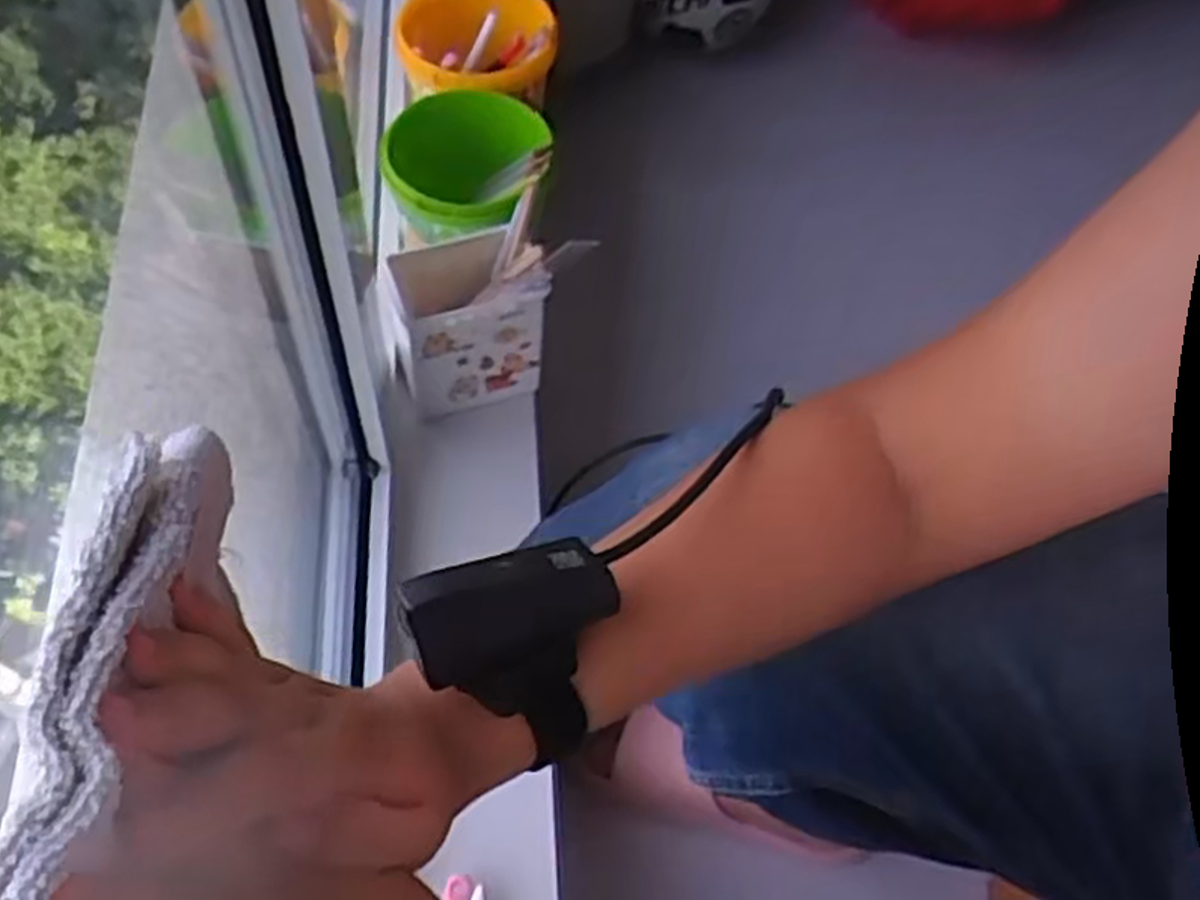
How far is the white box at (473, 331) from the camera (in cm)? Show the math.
Edges: (464, 237), (464, 411)
Physical size ≈ 13.3 cm
Apparent size = 411 - 237 = 174 px
Focal length ≈ 1060 px
Depth = focal length * physical size / apparent size = 1060 * 13.3 / 174 = 81.0 cm
